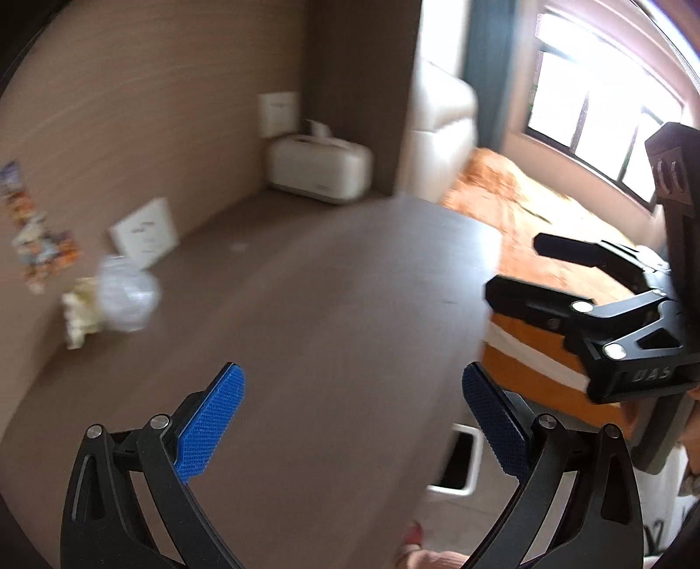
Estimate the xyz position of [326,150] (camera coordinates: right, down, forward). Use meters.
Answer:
(-0.037, -0.226, 0.385)

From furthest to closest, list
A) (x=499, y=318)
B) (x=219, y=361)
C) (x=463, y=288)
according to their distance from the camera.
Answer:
(x=499, y=318), (x=463, y=288), (x=219, y=361)

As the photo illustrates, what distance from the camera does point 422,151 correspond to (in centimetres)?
64.5

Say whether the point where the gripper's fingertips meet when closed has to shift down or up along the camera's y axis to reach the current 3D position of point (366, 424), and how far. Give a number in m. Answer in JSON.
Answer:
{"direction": "down", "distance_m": 0.072}

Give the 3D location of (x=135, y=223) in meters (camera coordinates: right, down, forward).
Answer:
(-0.279, -0.091, 0.263)

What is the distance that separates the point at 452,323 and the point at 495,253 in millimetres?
188

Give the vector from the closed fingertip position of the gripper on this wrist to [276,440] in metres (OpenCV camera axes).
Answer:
(-0.057, 0.081, 0.054)

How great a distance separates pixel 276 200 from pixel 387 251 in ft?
0.730

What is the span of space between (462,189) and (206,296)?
1.274m

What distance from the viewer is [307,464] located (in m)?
0.174

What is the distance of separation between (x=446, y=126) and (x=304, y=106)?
2.331ft

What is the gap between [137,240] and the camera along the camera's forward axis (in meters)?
0.276

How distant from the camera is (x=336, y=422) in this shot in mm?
201

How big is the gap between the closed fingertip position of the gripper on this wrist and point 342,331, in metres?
0.135

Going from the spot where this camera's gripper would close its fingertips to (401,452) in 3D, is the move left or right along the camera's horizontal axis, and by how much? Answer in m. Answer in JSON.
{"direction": "right", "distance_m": 0.042}

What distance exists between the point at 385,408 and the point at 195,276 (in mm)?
270

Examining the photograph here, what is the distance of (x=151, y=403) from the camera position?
185 mm

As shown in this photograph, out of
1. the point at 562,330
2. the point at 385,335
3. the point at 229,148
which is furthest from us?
the point at 229,148

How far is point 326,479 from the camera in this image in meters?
0.167

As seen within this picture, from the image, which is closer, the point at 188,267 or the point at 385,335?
the point at 385,335

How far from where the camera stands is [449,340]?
26.5 centimetres

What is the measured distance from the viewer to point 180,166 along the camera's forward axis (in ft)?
0.970

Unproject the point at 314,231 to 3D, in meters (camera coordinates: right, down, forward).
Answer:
(-0.051, -0.088, 0.382)

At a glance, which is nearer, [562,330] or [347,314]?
[562,330]

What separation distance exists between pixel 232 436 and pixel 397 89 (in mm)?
508

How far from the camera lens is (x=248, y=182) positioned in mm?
434

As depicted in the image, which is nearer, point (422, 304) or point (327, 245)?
point (422, 304)
